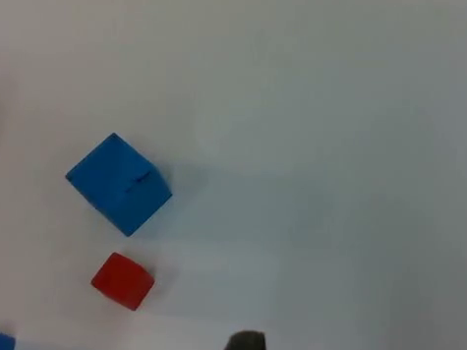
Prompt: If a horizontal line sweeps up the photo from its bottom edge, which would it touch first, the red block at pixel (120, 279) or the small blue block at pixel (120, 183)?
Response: The red block

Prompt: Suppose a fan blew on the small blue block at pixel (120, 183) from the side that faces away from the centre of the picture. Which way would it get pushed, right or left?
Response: Right

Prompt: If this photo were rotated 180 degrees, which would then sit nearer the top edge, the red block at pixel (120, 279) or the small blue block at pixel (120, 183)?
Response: The red block

